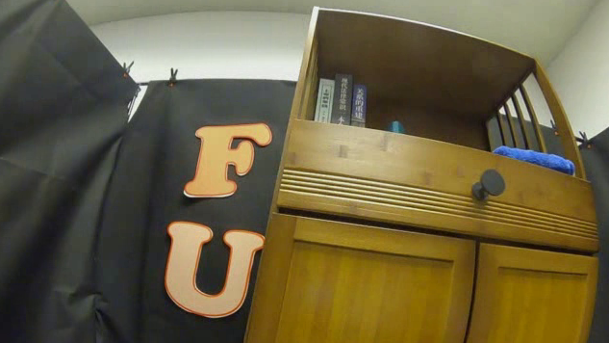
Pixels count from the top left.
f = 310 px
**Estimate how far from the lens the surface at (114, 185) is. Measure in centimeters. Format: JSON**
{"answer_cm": 88.8}

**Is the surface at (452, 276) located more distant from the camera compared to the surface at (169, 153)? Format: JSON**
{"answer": false}

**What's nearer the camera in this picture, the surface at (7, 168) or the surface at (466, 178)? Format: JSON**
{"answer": "surface at (466, 178)"}

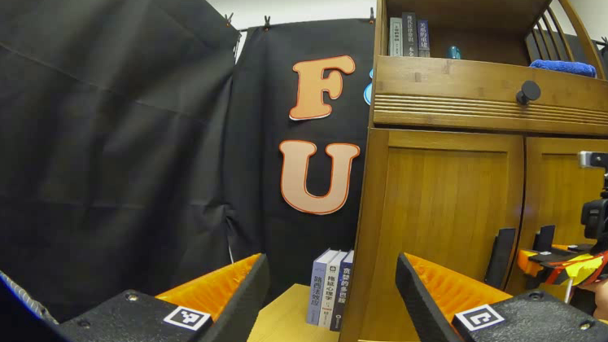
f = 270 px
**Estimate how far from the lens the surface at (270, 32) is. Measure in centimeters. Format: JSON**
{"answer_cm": 106.9}

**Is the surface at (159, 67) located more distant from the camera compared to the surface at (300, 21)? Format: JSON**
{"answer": false}

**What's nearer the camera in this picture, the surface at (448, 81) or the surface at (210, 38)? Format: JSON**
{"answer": "surface at (448, 81)"}

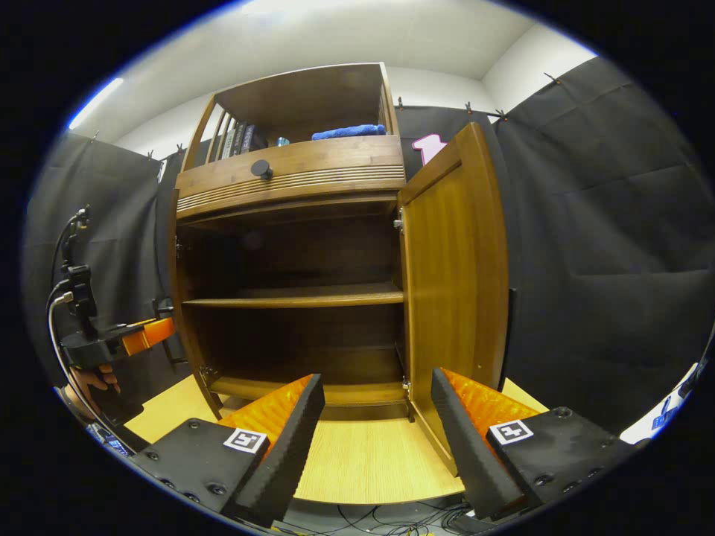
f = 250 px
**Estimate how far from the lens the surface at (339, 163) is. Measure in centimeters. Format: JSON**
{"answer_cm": 44.4}

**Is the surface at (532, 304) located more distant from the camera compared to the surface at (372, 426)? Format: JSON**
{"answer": true}

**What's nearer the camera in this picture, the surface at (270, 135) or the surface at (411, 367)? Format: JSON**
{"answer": "surface at (411, 367)"}

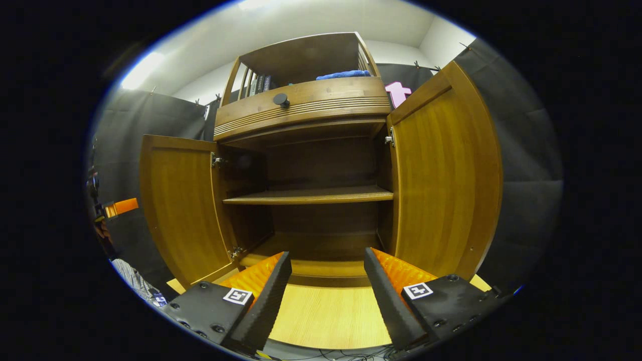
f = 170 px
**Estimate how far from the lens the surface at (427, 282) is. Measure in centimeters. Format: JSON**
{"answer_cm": 6.2}

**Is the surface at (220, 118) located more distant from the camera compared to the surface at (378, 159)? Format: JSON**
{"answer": false}

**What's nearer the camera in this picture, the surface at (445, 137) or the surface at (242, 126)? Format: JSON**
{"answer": "surface at (445, 137)"}

